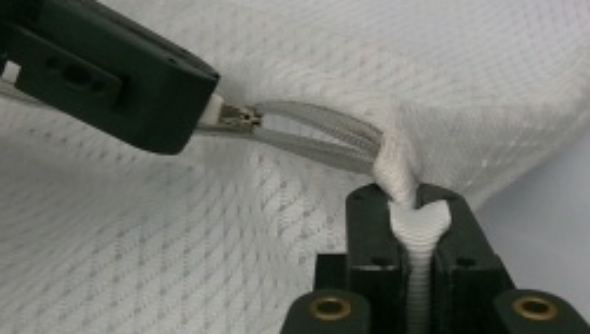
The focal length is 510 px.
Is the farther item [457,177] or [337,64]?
[337,64]

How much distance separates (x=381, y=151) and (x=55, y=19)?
0.082 metres

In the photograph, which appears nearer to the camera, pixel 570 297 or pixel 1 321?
pixel 570 297

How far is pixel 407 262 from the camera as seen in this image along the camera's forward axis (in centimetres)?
8.3

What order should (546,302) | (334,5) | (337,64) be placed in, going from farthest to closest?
(334,5), (337,64), (546,302)

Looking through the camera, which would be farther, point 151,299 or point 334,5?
point 334,5

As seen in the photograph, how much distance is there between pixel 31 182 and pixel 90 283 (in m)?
0.057

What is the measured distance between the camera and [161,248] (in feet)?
0.568

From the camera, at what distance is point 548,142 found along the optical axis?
173mm

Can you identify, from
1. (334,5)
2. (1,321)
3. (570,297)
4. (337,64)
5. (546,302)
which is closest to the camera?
(546,302)

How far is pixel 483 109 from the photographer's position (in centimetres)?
15.6

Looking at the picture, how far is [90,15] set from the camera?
11.2 centimetres

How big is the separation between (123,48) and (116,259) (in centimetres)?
8.7

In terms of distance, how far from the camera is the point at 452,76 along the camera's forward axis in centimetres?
21.2

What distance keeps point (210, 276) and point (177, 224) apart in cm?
2.5

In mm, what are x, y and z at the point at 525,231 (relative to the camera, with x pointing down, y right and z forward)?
(21, 76, 160)

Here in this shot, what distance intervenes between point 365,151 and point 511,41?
0.130m

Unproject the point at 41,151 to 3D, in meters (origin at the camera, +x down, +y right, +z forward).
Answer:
(-0.006, -0.098, 0.212)

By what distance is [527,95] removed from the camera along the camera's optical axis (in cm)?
19.9

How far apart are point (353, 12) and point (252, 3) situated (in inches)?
2.06

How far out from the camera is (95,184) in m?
0.198

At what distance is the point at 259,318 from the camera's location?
0.142 m

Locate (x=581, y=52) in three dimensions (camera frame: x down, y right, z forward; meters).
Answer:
(-0.050, 0.125, 0.211)
